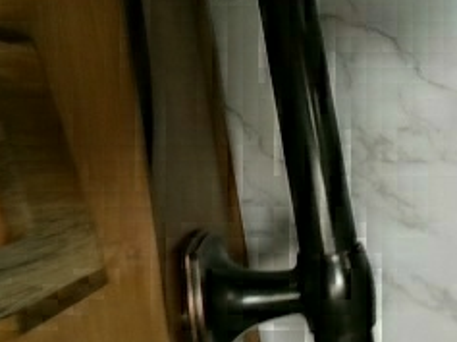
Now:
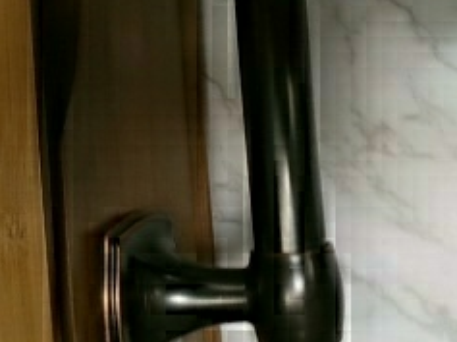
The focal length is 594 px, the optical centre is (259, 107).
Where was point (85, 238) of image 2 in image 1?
[171, 254]
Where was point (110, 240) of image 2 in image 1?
[190, 255]
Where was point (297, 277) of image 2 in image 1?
[338, 273]
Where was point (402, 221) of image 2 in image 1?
[403, 218]
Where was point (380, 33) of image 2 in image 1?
[372, 61]
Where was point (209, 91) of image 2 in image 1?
[229, 120]
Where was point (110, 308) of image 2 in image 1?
[196, 311]
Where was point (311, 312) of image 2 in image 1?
[351, 301]
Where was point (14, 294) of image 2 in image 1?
[135, 304]
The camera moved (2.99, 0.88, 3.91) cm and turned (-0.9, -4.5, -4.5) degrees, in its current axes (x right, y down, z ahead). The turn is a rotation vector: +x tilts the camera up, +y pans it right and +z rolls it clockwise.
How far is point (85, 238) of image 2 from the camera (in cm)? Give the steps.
In image 1: (171, 254)
Lens distortion: small
Corrected for the turn = (171, 254) rotated by (0.9, 4.5, 4.5) degrees = (208, 237)
Shift in x = 208 - 85 = 123 px
Pixels from centre = 208 - 259 = -51 px
Depth = (focal length * move right - pixels from centre * move ahead) / shift = (594 * 2.99 - (-51) * 3.91) / 123 = (1776.06 - (-199.41)) / 123 = 1975.47 / 123 = 16.1 cm
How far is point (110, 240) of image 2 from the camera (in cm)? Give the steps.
In image 1: (190, 255)
Lens distortion: small
Corrected for the turn = (190, 255) rotated by (0.9, 4.5, 4.5) degrees = (226, 240)
Shift in x = 226 - 110 = 116 px
Pixels from centre = 226 - 259 = -33 px
Depth = (focal length * move right - pixels from centre * move ahead) / shift = (594 * 2.99 - (-33) * 3.91) / 116 = (1776.06 - (-129.03)) / 116 = 1905.09 / 116 = 16.4 cm
